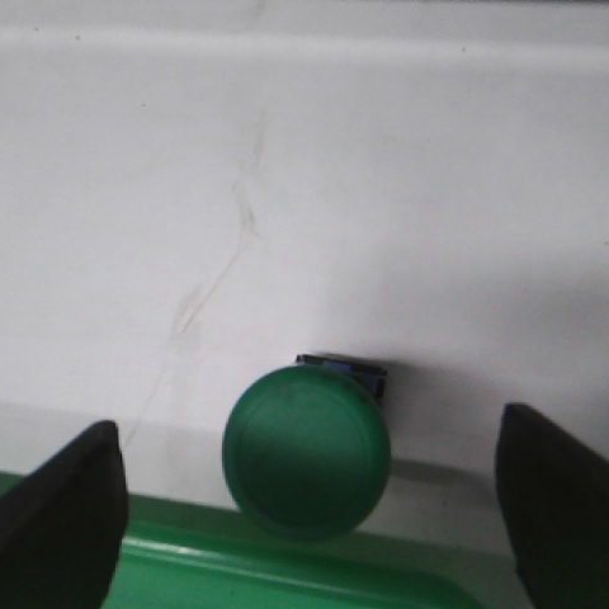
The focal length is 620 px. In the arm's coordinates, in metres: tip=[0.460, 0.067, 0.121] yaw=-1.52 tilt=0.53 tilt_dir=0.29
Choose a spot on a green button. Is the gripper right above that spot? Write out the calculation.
Green button: at (306, 443)
Going straight down, the gripper lands at: (335, 448)
Offset right in the picture ~ -0.006 m
Offset up in the picture ~ 0.001 m
Picture right, in the arm's axes = (cos(yaw), sin(yaw)) = (cos(-1.52), sin(-1.52)) = (0.051, -0.999)
Picture up, in the arm's axes = (-sin(yaw), cos(yaw)) = (0.999, 0.051)
Move = offset right * picture right + offset up * picture up = -0.006 * (0.051, -0.999) + 0.001 * (0.999, 0.051) = (0.001, 0.006) m
New position = tip + move = (0.460, 0.067) + (0.001, 0.006) = (0.461, 0.073) m
Distance to move = sqrt(0.001**2 + 0.006**2) = 0.006 m
Lined up (within 0.02 m)? 0.006 < 0.02, so yes
